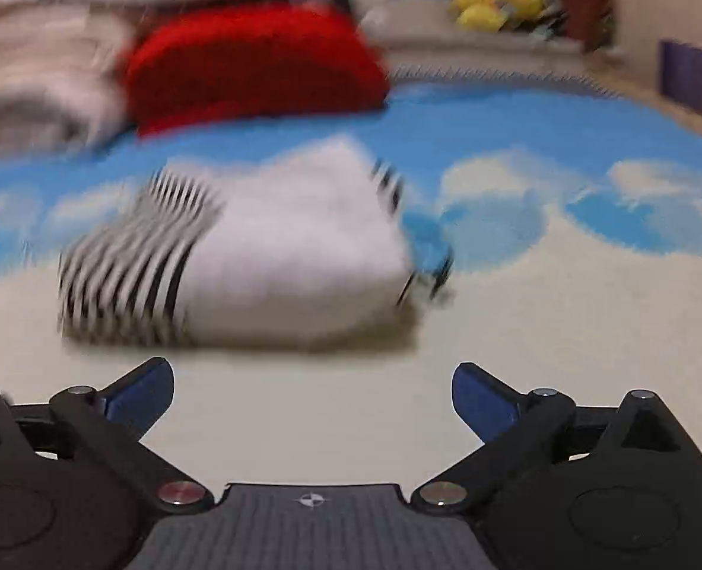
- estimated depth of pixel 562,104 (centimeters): 96.3
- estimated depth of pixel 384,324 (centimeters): 36.2
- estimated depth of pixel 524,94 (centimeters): 105.7
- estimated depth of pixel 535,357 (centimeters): 31.9
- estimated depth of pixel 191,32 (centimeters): 76.6
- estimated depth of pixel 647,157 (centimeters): 66.3
